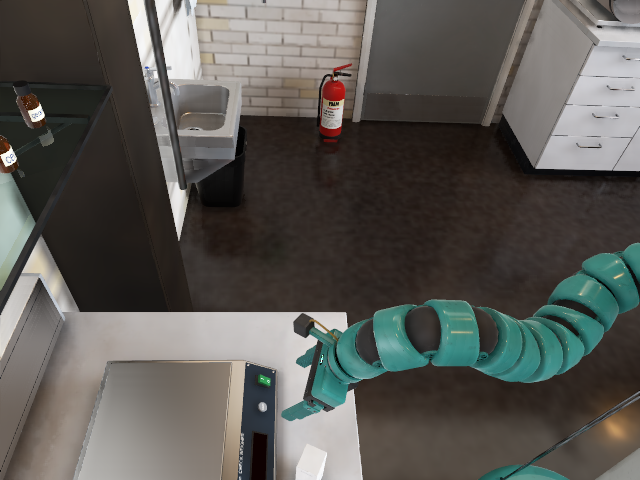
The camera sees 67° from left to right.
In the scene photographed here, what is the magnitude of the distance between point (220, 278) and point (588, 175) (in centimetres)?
244.8

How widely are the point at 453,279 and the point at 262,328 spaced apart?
1.579 meters

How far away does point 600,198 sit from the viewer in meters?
2.997

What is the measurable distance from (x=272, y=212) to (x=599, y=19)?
198.1 cm

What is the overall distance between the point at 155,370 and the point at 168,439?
0.466 feet

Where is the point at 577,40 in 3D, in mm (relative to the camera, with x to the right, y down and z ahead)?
(1370, -1061, 2571)

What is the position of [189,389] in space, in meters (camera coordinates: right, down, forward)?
(-0.247, 0.283, 0.914)

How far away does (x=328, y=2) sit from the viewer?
2.873 m

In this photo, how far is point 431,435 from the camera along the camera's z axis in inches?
74.59

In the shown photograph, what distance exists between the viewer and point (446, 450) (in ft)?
6.095

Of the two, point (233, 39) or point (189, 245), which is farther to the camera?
point (233, 39)

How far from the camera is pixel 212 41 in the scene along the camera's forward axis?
9.875 ft

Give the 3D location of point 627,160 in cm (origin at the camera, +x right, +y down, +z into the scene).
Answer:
(189.2, -48.9, 297.3)

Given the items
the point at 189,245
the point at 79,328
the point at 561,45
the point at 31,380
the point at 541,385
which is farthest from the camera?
the point at 561,45

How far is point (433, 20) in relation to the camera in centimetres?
294.8

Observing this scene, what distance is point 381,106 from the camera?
335.8 centimetres

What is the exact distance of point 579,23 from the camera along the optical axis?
8.383 feet

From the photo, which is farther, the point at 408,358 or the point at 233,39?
the point at 233,39

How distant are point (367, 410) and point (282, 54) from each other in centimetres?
223.6

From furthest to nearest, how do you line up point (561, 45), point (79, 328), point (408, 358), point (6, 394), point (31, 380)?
point (561, 45), point (79, 328), point (31, 380), point (6, 394), point (408, 358)

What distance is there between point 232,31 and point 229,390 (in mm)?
2608

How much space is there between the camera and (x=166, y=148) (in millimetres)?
1727

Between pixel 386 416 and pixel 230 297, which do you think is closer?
pixel 386 416
